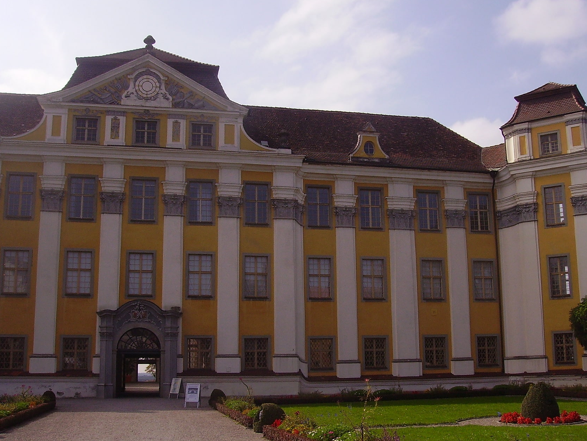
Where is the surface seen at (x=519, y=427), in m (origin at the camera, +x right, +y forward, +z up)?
(6.50, 20.46, -5.95)

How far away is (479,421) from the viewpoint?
2259 centimetres

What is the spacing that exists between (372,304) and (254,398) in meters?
10.0

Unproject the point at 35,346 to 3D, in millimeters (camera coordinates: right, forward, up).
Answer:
(-11943, 33354, -5832)

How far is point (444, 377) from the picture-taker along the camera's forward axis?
36.6m

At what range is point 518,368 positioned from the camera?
3708 centimetres

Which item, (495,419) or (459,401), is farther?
(459,401)

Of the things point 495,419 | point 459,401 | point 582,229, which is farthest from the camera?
point 582,229

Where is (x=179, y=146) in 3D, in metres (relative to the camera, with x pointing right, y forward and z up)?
(-5.75, 36.07, 3.73)

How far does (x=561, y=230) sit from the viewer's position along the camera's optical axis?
121ft

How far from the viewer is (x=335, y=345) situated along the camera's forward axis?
36.4m

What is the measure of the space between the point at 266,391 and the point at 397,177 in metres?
13.4

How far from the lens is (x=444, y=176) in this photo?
3929 centimetres

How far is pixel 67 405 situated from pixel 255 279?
1073 centimetres

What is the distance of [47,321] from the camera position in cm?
3363

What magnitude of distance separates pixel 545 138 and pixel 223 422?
80.4ft

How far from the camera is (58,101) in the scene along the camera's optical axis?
1388 inches

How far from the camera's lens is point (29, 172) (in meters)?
35.1

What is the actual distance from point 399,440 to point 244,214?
22.5m

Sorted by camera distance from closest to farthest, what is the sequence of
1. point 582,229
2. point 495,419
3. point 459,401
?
point 495,419 < point 459,401 < point 582,229

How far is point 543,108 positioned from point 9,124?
93.2 ft

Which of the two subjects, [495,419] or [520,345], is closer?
[495,419]
